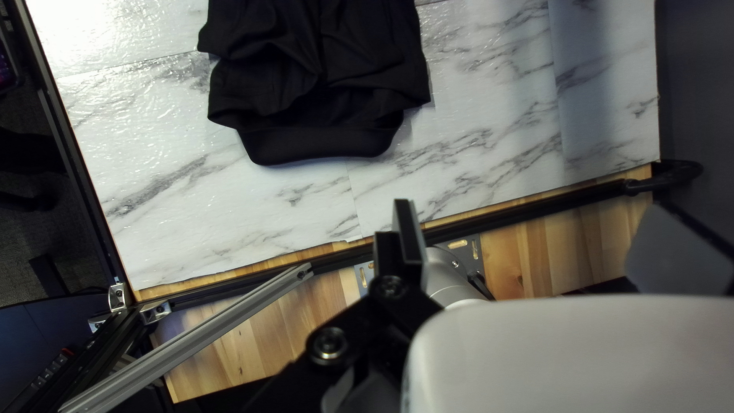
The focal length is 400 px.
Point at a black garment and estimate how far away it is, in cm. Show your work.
Position in the image: (319, 75)
Edge pixels: (211, 82), (427, 82)
Size in pixels = 427 - 211 = 216 px
True size ~ 26.1 cm
Distance = focal length * true size / size in pixels = 400 * 26.1 / 216 = 48.3 cm
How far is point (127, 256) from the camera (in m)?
0.51
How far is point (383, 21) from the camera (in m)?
0.49
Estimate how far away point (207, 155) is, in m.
0.50
